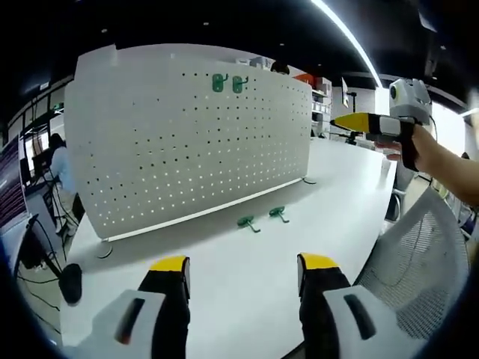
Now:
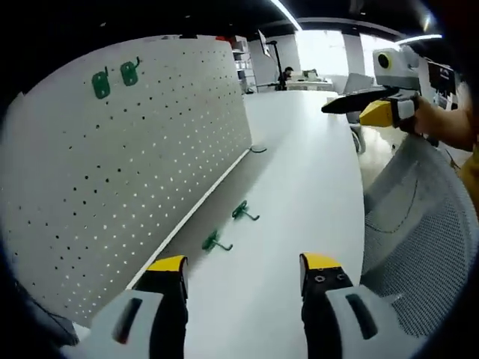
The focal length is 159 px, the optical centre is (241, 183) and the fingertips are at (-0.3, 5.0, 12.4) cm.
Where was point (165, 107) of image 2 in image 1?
[253, 118]
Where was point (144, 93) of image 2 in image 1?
[243, 102]
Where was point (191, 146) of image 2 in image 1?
[261, 153]
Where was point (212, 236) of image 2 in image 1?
[248, 219]
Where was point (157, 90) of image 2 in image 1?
[252, 104]
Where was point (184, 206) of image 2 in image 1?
[237, 192]
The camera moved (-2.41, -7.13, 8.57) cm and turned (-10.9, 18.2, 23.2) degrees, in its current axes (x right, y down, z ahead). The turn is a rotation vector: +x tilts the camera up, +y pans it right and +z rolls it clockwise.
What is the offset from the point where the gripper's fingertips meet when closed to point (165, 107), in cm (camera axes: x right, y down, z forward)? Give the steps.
Match in image 1: (253, 118)
Lens distortion: too large to triangulate
Depth ≈ 23.7 cm
Right of the camera ≈ -13.6 cm
Down from the camera ≈ -13.6 cm
From the fingertips = (right, down, depth) - fingertips = (-13.6, -13.6, 23.7) - (-0.3, 5.0, 12.4) = (-13.3, -18.6, 11.3) cm
Between the fingers? no
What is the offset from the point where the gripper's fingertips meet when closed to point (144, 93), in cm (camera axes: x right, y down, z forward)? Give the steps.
Match in image 1: (243, 102)
Lens distortion: too large to triangulate
Depth ≈ 19.2 cm
Right of the camera ≈ -15.9 cm
Down from the camera ≈ -14.7 cm
From the fingertips = (right, down, depth) - fingertips = (-15.9, -14.7, 19.2) - (-0.3, 5.0, 12.4) = (-15.6, -19.7, 6.8) cm
Between the fingers? no
